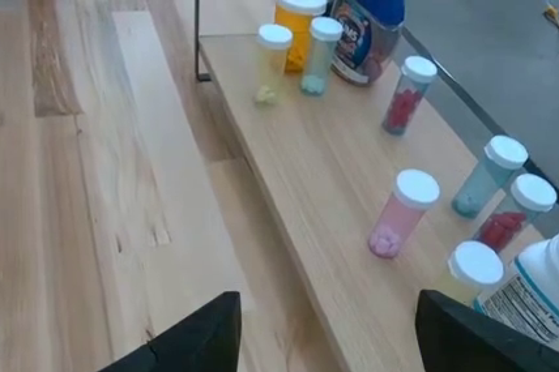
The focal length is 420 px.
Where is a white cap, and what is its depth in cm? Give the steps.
Location: (418, 188)
Opposite edges: (400, 172), (431, 204)
Span in the image = √((431 − 400)² + (204 − 172)²) = 45 px
True span ≈ 2.6 cm
Depth = focal length × true span ÷ span in the image = 420 × 2.6 ÷ 45 = 24.3 cm
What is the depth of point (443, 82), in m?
2.244
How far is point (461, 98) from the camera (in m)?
2.128
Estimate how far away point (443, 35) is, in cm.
260.6
